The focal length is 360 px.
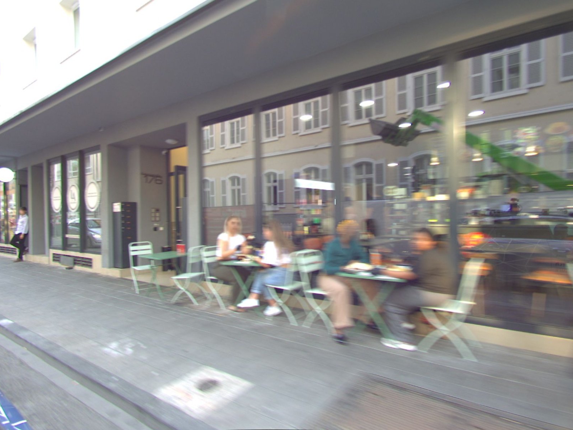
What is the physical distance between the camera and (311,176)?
9.17 m

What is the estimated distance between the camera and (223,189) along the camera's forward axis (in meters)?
6.81

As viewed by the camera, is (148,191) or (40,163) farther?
(40,163)

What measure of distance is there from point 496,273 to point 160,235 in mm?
7543

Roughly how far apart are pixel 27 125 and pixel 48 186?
10.3ft

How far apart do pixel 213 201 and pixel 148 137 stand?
2332 millimetres

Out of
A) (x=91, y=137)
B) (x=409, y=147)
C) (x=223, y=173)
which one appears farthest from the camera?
(x=409, y=147)

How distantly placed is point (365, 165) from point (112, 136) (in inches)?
470

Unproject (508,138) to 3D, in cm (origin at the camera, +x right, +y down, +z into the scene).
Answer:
(824, -278, 1359)

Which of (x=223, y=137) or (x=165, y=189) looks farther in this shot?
(x=165, y=189)

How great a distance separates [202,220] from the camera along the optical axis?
20.8 feet

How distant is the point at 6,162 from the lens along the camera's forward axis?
510 inches

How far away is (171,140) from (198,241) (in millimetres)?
2836

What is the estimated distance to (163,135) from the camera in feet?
24.9

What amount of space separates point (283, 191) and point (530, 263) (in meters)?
14.2

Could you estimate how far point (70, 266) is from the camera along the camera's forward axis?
969 cm

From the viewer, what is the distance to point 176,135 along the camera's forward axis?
25.2 feet

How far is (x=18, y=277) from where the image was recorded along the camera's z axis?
871 cm

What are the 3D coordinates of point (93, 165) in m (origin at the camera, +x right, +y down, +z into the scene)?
(-7.31, -1.82, 13.25)

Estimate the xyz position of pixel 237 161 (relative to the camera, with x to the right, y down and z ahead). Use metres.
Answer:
(-0.99, -1.05, 7.16)

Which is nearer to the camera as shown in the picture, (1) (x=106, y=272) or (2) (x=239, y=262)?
(2) (x=239, y=262)

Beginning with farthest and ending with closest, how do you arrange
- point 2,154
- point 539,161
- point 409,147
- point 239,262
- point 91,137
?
1. point 409,147
2. point 2,154
3. point 91,137
4. point 539,161
5. point 239,262

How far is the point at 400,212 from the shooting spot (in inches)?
331
